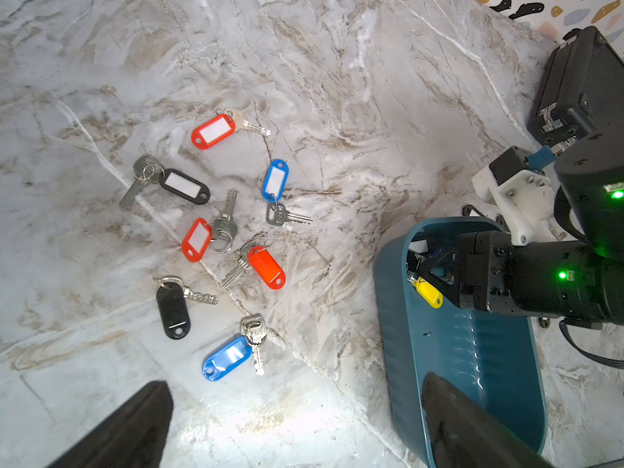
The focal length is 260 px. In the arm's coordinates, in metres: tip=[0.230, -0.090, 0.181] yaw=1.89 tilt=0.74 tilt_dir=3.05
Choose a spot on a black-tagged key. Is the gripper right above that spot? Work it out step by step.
Black-tagged key: at (170, 295)
Spot straight below the gripper: (237, 334)
Error right in the image ≈ -0.061 m
Error up in the image ≈ 0.034 m
Image right, in the arm's axes = (cos(yaw), sin(yaw)) = (cos(1.89), sin(1.89)) = (-0.314, 0.949)
Image up, in the arm's axes = (-sin(yaw), cos(yaw)) = (-0.949, -0.314)
Move = error right · image right + error up · image up = -0.061 · (-0.314, 0.949) + 0.034 · (-0.949, -0.314) = (-0.013, -0.069) m
Goal = tip + move = (0.230, -0.090) + (-0.013, -0.069) = (0.217, -0.159) m
Distance to move = √((-0.013)² + (-0.069)²) = 0.070 m
Lined up (within 0.02 m)? 0.070 ≥ 0.02, so no
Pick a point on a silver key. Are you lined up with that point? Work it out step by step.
Silver key: at (224, 226)
Spot straight below the gripper: (237, 334)
Error right in the image ≈ -0.017 m
Error up in the image ≈ 0.096 m
Image right, in the arm's axes = (cos(yaw), sin(yaw)) = (cos(1.89), sin(1.89)) = (-0.314, 0.949)
Image up, in the arm's axes = (-sin(yaw), cos(yaw)) = (-0.949, -0.314)
Move = error right · image right + error up · image up = -0.017 · (-0.314, 0.949) + 0.096 · (-0.949, -0.314) = (-0.086, -0.046) m
Goal = tip + move = (0.230, -0.090) + (-0.086, -0.046) = (0.144, -0.136) m
Distance to move = √((-0.086)² + (-0.046)²) = 0.098 m
Lined up (within 0.02 m)? 0.098 ≥ 0.02, so no
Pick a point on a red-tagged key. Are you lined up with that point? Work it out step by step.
Red-tagged key: at (198, 238)
Spot straight below the gripper: (237, 334)
Error right in the image ≈ -0.041 m
Error up in the image ≈ 0.081 m
Image right, in the arm's axes = (cos(yaw), sin(yaw)) = (cos(1.89), sin(1.89)) = (-0.314, 0.949)
Image up, in the arm's axes = (-sin(yaw), cos(yaw)) = (-0.949, -0.314)
Move = error right · image right + error up · image up = -0.041 · (-0.314, 0.949) + 0.081 · (-0.949, -0.314) = (-0.064, -0.064) m
Goal = tip + move = (0.230, -0.090) + (-0.064, -0.064) = (0.166, -0.154) m
Distance to move = √((-0.064)² + (-0.064)²) = 0.091 m
Lined up (within 0.02 m)? 0.091 ≥ 0.02, so no
